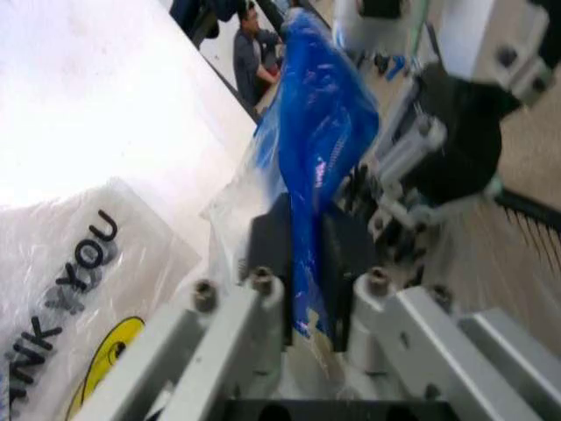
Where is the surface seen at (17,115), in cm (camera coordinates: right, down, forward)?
(-32.3, -9.0, 34.6)

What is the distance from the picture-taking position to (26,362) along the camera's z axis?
276 mm

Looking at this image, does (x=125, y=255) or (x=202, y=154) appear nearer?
(x=125, y=255)

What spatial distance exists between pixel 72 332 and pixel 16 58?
0.911 ft

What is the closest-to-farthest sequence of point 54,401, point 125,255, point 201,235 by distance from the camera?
point 54,401
point 125,255
point 201,235

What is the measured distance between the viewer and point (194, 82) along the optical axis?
0.57 m

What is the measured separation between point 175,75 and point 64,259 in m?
0.33

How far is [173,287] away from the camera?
408 mm

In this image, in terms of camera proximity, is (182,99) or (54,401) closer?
(54,401)

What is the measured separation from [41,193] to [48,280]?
0.08 metres

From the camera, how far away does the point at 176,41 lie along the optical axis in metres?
0.58

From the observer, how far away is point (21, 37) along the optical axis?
37.5cm

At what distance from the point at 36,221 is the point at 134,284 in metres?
0.12

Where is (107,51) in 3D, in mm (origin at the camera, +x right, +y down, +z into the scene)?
(-280, -197, 458)

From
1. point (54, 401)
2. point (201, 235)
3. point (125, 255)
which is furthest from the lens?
point (201, 235)

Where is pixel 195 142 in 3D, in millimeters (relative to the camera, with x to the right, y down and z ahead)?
(-158, -99, 530)

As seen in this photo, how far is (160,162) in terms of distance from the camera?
46.7 cm

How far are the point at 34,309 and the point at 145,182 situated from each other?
0.613ft

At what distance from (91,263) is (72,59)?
24.0cm

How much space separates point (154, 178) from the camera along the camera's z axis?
17.76 inches

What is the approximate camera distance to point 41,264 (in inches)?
12.16

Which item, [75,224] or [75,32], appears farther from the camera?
[75,32]

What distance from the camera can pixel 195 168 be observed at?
20.25 inches
